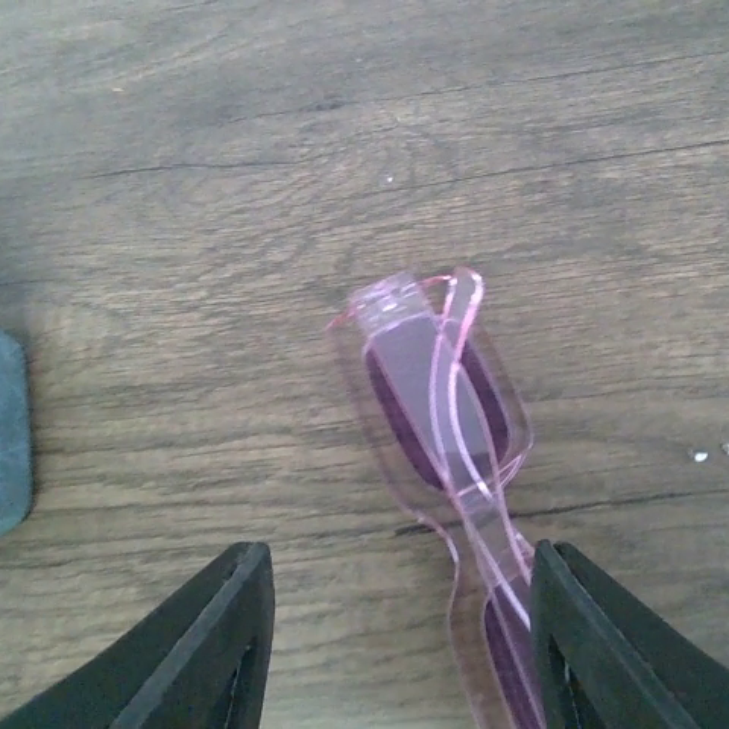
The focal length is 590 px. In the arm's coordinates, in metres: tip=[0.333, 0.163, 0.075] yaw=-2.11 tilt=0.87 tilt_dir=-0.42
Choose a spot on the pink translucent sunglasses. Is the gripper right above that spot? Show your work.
Pink translucent sunglasses: at (442, 412)
Spot straight below the gripper: (434, 599)
Gap right in the image ~ 0.003 m
Gap up in the image ~ 0.050 m
Image right, in the arm's axes = (cos(yaw), sin(yaw)) = (cos(-2.11), sin(-2.11)) = (-0.513, -0.858)
Image up, in the arm's axes = (-sin(yaw), cos(yaw)) = (0.858, -0.513)
Move = gap right * image right + gap up * image up = 0.003 * (-0.513, -0.858) + 0.050 * (0.858, -0.513) = (0.041, -0.028) m
New position = tip + move = (0.333, 0.163) + (0.041, -0.028) = (0.374, 0.135) m
Length of the move = sqrt(0.041**2 + (-0.028)**2) = 0.050 m
Lined up (within 0.02 m)? 0.050 >= 0.02, so no
